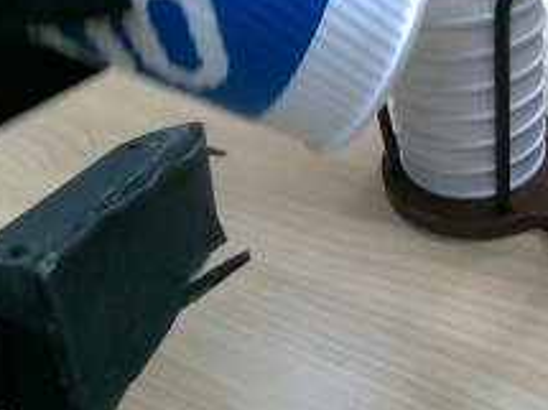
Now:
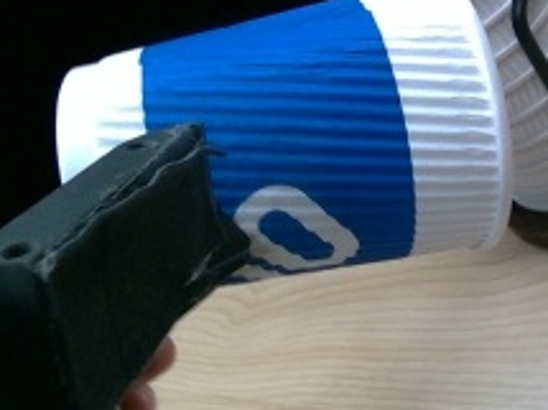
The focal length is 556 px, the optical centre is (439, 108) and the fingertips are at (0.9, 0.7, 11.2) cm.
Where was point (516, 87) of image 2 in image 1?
[466, 60]
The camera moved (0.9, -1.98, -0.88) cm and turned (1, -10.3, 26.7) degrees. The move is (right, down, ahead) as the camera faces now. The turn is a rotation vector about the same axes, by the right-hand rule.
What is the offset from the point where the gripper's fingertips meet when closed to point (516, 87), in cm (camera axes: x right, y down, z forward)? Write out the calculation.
Same point in image 1: (466, 60)
Lens distortion: small
Corrected for the turn = (466, 60) rotated by (-1, 10.3, -26.7) degrees = (541, 38)
Shift in y = 38 - 87 = -49 px
Pixels from centre = 38 - 108 = -70 px
Depth = (focal length * move down - pixels from centre * move ahead) / shift = (556 * (-1.98) - (-70) * (-0.88)) / (-49) = (-1100.88 - 61.6) / (-49) = -1162.48 / (-49) = 23.7 cm
Right of the camera = (x - centre x) * depth / focal length = (516 - 439) * 23.7 / 556 = 3.3 cm
Down from the camera = (y - centre y) * depth / focal length = (87 - 108) * 23.7 / 556 = -0.9 cm
Offset = (right, down, depth) - fingertips = (3.3, -0.9, 23.7) - (0.9, 0.7, 11.2) = (2.4, -1.6, 12.5) cm
Between the fingers? no
